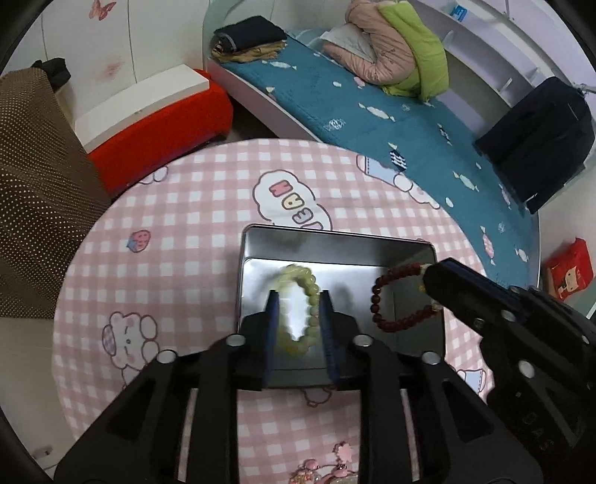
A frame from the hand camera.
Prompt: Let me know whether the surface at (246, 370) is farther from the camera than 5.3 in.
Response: No

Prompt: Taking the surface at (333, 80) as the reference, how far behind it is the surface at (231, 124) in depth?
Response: ~6.2 in

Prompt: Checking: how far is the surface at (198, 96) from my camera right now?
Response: ~30.0 in

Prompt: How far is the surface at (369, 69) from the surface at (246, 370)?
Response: ~49.7 in

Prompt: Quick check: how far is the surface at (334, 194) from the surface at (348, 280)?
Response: ~3.7 in

